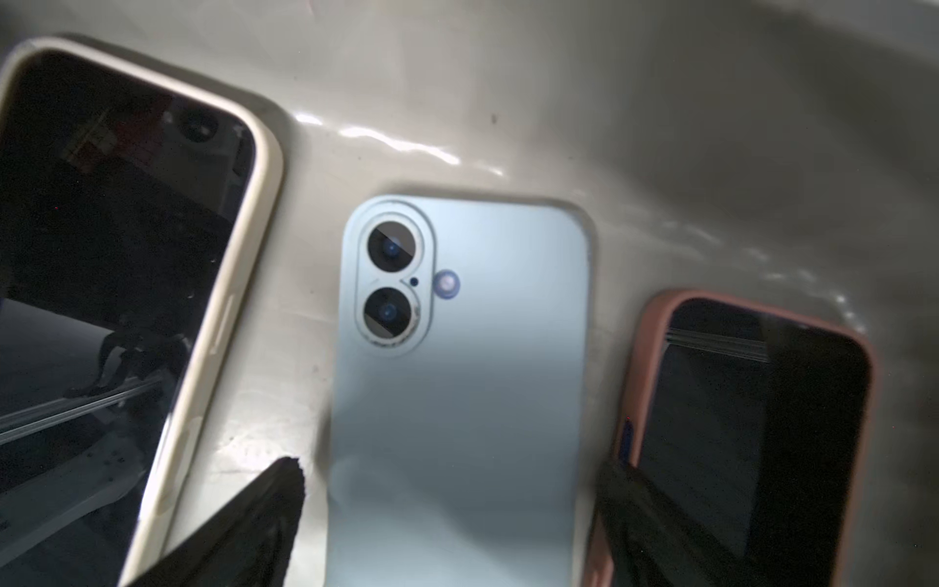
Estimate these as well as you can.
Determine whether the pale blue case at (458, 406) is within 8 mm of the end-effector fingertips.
No.
